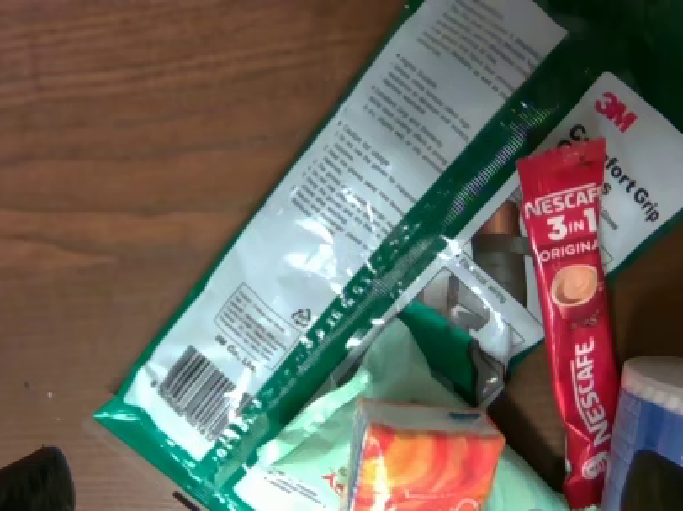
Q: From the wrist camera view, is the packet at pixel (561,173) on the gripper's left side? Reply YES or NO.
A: NO
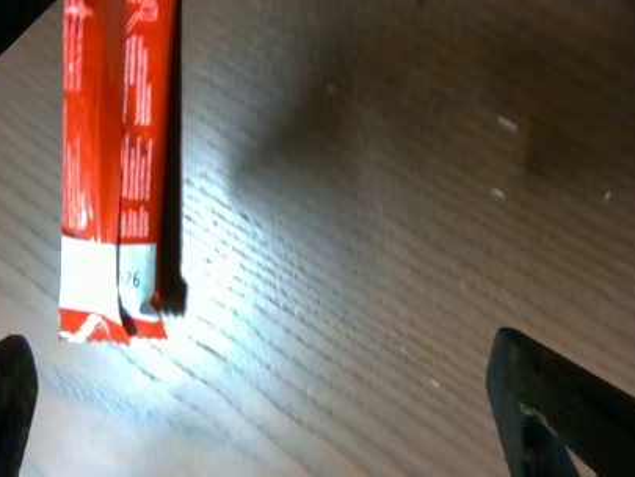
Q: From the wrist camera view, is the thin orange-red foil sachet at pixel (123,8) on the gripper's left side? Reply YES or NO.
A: YES
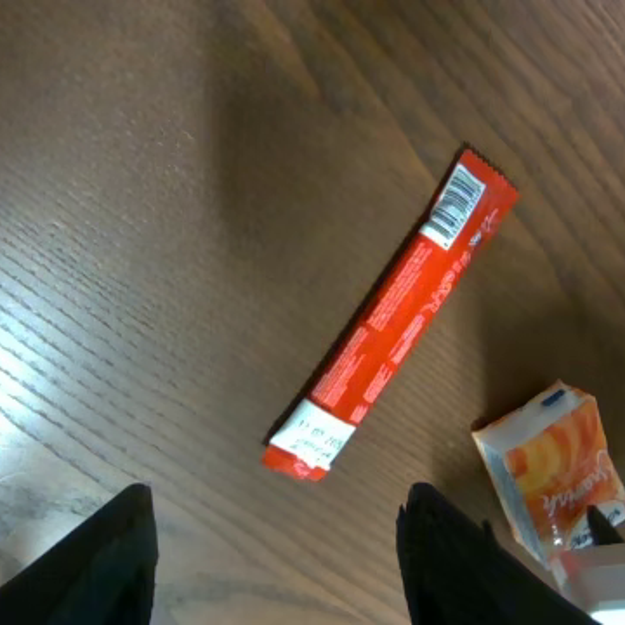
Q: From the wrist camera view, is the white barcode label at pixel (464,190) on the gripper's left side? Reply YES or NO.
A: NO
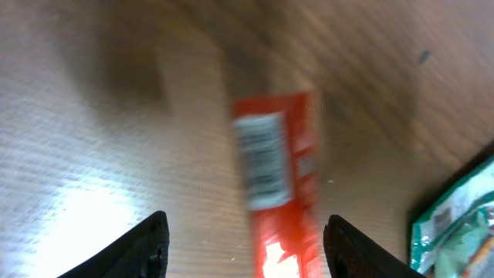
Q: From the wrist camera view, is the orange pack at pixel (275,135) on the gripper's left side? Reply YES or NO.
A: NO
